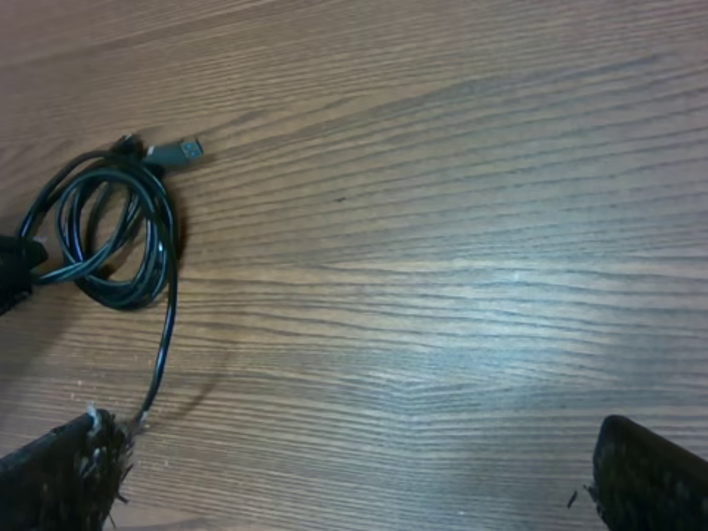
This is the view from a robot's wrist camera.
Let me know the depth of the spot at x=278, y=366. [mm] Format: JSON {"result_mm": 312}
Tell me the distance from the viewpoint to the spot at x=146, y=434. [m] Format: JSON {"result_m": 0.333}
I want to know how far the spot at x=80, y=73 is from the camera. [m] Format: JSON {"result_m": 0.434}
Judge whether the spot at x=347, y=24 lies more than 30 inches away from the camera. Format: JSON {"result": false}
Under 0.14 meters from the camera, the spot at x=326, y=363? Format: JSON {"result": false}
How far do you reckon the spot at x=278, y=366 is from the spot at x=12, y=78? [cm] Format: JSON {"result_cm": 40.2}
